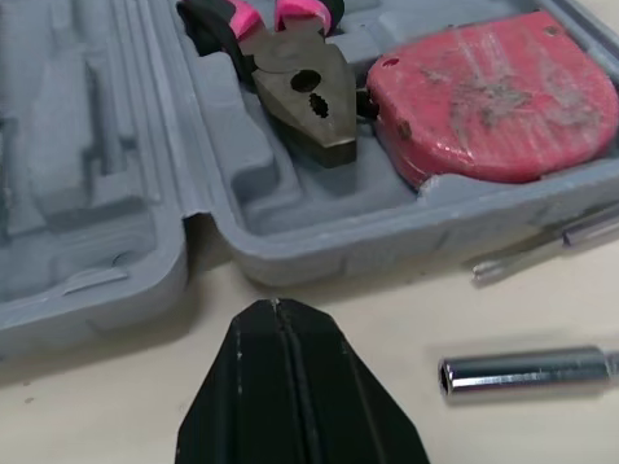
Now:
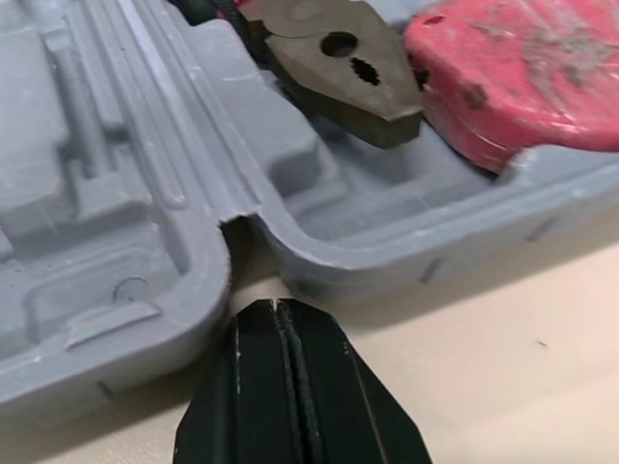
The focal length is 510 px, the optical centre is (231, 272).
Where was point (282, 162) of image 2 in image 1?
[243, 174]
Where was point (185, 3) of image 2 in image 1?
[199, 36]
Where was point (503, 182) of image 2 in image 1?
[413, 200]
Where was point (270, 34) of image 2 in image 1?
[256, 68]
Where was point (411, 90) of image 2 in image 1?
[349, 123]
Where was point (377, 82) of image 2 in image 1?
[325, 115]
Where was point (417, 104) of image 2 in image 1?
[352, 135]
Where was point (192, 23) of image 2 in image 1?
[201, 54]
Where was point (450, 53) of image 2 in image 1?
[393, 93]
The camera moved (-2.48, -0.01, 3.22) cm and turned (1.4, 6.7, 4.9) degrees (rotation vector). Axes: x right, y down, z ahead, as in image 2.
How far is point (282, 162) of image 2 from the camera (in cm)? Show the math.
Match in image 1: (243, 174)
Lens distortion: small
Without the rotation = (243, 174) rotated by (-1.4, -6.7, -4.9) degrees = (175, 188)
Disparity in x = 175 - 282 = -107 px
Pixels from centre = 175 - 231 = -56 px
Depth = (focal length · move right - pixels from centre · move ahead) / disparity = (510 · (-2.48) - (-56) · 3.22) / (-107) = (-1264.8 - (-180.32)) / (-107) = -1084.48 / (-107) = 10.1 cm
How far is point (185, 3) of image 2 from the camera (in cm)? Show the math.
Match in image 1: (199, 36)
Lens distortion: small
Without the rotation = (199, 36) rotated by (-1.4, -6.7, -4.9) degrees = (119, 53)
Disparity in x = 119 - 185 = -66 px
Pixels from centre = 119 - 231 = -112 px
Depth = (focal length · move right - pixels from centre · move ahead) / disparity = (510 · (-2.48) - (-112) · 3.22) / (-66) = (-1264.8 - (-360.64)) / (-66) = -904.16 / (-66) = 13.7 cm
